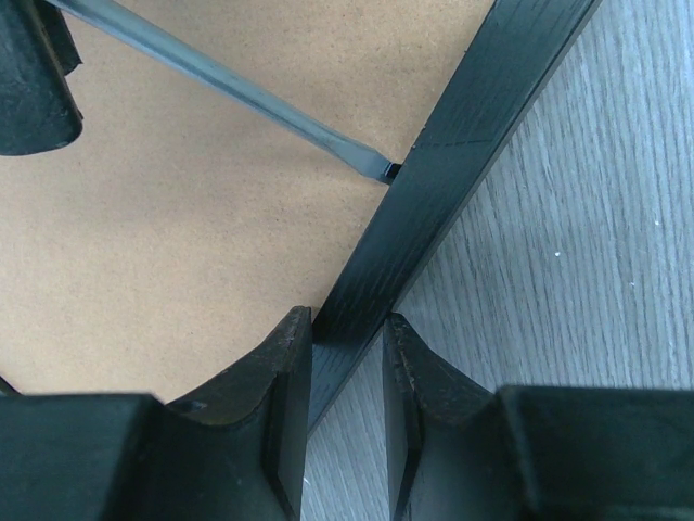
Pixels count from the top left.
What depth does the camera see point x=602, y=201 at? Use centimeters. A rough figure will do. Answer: about 13 centimetres
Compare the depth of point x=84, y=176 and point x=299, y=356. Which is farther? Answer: point x=84, y=176
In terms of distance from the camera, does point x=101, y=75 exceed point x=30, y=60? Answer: yes
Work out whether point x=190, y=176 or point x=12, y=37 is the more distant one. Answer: point x=190, y=176
